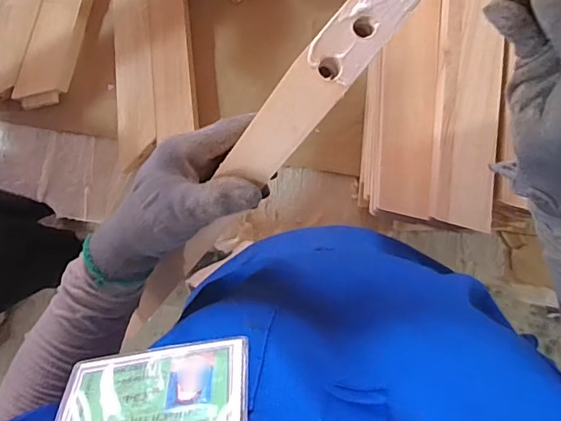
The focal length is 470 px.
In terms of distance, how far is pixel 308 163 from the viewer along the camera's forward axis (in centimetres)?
65.0

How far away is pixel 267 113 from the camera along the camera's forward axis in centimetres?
25.2

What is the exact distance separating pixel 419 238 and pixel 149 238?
42.2 cm

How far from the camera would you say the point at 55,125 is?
0.675 meters

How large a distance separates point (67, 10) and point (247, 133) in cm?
53.3

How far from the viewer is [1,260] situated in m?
0.811

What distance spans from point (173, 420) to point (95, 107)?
53.2cm

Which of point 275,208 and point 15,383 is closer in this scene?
point 15,383

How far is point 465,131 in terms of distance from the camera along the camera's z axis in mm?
403

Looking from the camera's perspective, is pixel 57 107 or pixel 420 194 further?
pixel 57 107

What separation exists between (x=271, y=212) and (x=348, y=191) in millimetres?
111

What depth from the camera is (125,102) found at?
2.088 ft

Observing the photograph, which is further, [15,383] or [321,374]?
[15,383]

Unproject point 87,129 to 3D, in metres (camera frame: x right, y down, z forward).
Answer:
(-0.278, -0.121, 0.670)

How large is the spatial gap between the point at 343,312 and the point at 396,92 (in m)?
0.225

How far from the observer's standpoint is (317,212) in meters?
0.658

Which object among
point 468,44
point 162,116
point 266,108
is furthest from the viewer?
point 162,116

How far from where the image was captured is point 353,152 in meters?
0.626

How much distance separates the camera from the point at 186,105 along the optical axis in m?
0.632

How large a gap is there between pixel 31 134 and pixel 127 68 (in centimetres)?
18.4

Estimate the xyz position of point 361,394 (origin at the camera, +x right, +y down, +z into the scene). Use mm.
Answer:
(41, 91, 252)

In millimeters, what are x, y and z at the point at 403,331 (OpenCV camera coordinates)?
(74, 70, 294)

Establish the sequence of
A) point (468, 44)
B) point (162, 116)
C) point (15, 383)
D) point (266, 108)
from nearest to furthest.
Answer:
point (266, 108) < point (15, 383) < point (468, 44) < point (162, 116)
